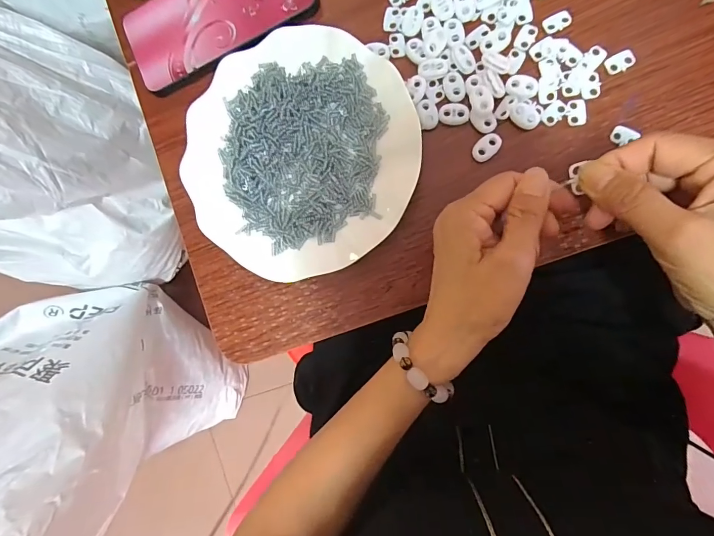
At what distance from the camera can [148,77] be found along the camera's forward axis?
0.334 meters

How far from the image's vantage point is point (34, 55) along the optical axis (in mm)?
518

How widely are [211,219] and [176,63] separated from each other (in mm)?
140

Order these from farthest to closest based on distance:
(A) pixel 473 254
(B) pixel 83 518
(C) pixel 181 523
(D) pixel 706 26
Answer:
(C) pixel 181 523, (B) pixel 83 518, (D) pixel 706 26, (A) pixel 473 254

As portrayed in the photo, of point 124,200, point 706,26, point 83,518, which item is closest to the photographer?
point 706,26

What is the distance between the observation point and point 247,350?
0.329 metres

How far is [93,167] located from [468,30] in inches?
20.34

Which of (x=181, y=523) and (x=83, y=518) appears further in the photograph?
(x=181, y=523)

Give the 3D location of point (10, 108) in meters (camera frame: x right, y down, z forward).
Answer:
(-0.416, -0.192, 0.468)

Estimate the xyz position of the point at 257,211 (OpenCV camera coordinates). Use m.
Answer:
(-0.081, -0.046, 0.317)

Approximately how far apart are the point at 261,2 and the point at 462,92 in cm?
18.0

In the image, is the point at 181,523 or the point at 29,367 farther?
the point at 181,523

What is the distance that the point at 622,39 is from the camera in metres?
0.281

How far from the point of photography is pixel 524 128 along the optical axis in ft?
0.952

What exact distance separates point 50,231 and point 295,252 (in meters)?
0.503

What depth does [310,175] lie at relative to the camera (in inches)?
12.32

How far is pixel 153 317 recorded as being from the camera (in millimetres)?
688

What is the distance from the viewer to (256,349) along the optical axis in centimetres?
32.9

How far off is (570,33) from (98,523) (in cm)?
71.5

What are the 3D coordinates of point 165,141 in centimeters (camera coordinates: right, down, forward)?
(-17.3, -11.4, 35.0)

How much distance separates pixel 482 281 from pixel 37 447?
0.523 metres

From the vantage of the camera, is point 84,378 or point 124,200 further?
point 124,200

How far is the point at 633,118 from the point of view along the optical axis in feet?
0.926
